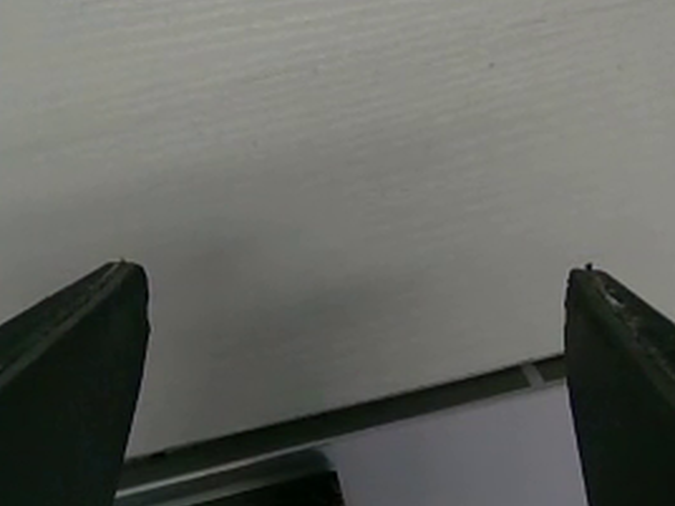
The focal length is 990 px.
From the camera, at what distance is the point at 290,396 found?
274 mm

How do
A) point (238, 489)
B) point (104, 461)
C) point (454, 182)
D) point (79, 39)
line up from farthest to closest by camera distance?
point (238, 489), point (454, 182), point (79, 39), point (104, 461)

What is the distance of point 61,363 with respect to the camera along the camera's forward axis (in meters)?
0.12

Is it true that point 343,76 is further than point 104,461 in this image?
Yes

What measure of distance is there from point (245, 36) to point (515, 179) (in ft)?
0.26

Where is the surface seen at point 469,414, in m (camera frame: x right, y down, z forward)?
(0.037, 0.045, 0.280)

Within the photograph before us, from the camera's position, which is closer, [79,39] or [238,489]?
[79,39]

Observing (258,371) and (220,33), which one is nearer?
(220,33)

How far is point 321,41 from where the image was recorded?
243 mm

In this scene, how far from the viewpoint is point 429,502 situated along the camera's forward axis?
0.946 ft

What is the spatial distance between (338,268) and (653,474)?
16.9 centimetres

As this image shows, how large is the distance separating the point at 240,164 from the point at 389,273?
0.161 feet

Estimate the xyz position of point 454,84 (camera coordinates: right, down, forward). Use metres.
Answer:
(0.030, -0.043, 0.249)

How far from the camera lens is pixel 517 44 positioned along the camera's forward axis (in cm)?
24.7

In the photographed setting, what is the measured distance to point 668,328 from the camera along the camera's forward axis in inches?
4.47

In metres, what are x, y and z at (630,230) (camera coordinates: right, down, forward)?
(0.080, -0.006, 0.267)

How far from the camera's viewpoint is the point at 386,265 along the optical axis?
0.26 meters

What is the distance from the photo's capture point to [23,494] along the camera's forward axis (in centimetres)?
10.5

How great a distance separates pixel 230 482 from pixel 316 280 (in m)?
0.06

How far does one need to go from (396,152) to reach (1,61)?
0.10 meters

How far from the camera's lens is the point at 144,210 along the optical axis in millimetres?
253

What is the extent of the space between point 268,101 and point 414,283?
63mm

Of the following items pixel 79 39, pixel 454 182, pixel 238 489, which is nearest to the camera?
pixel 79 39
